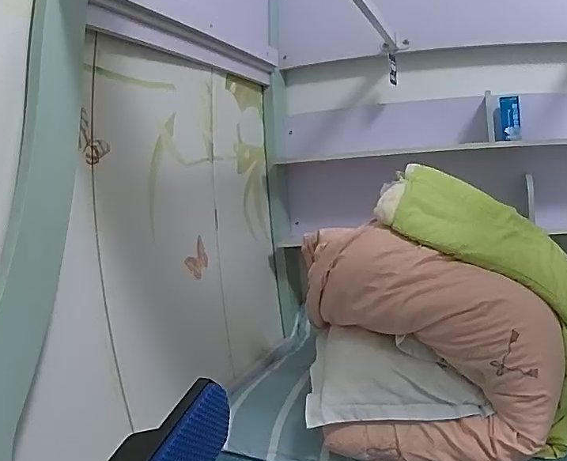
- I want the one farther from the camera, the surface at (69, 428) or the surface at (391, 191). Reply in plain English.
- The surface at (391, 191) is the farther one.
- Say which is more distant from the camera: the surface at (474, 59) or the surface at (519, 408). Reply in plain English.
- the surface at (474, 59)
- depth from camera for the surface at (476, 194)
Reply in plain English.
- Close to 99.4 cm.
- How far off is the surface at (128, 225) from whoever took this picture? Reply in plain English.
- The camera is 90.6 cm from the surface at (128, 225).
